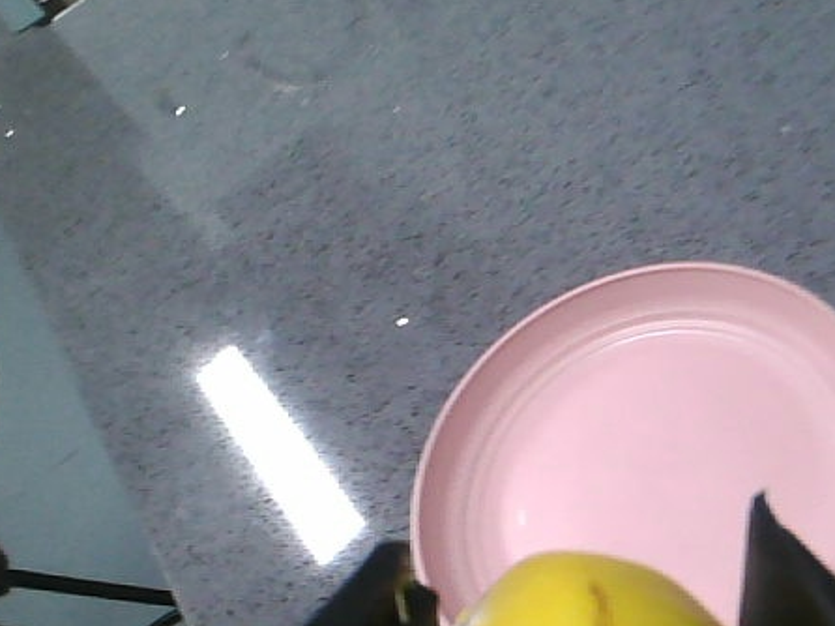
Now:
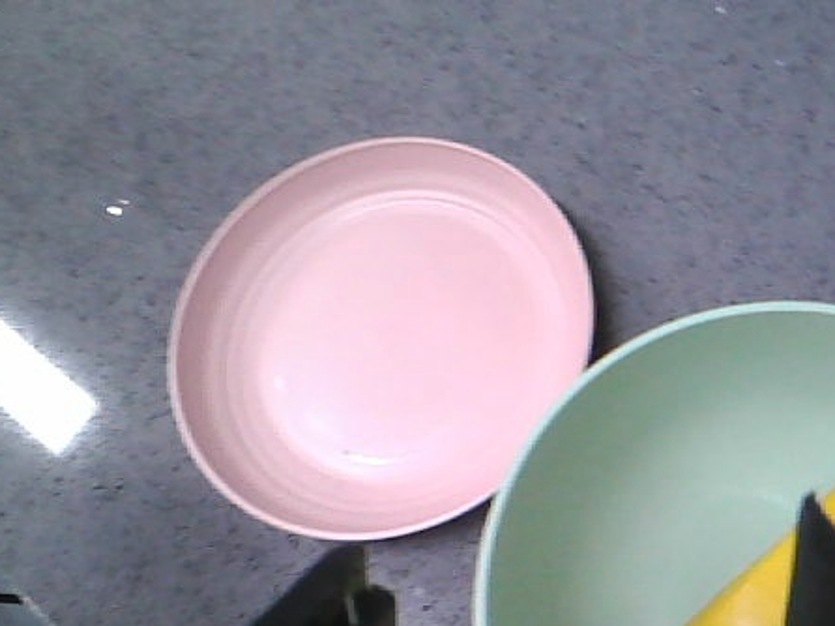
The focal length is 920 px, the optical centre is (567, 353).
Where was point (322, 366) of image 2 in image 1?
[571, 500]
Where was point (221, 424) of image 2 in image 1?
[455, 547]
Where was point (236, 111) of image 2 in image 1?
[533, 234]
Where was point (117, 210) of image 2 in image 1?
[404, 322]
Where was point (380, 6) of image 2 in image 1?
[691, 139]
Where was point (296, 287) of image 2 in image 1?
[558, 411]
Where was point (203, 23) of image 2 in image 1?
[517, 154]
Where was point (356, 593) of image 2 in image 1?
on the gripper
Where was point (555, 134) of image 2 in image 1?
out of view
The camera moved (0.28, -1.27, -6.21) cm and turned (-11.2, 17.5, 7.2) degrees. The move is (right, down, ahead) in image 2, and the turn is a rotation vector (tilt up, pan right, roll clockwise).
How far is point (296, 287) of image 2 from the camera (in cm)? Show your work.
In image 1: (558, 411)
Lens distortion: small
Corrected for the turn = (558, 411) rotated by (11.2, -17.5, -7.2) degrees = (262, 247)
Disparity in y = 247 - 287 = -40 px
Pixels from centre = 247 - 353 = -106 px
Depth = (focal length * move down - pixels from centre * move ahead) / disparity = (920 * (-1.27) - (-106) * (-6.21)) / (-40) = (-1168.4 - 658.26) / (-40) = -1826.66 / (-40) = 45.7 cm
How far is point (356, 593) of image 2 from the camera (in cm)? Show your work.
In image 1: it moves with the camera, so can't triangulate
Estimated depth ≈ 9.9 cm
